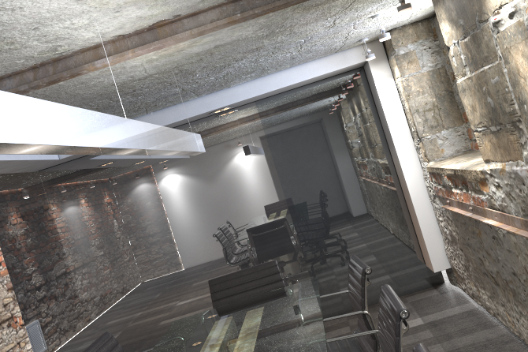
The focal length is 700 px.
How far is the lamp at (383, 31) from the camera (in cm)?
452.7
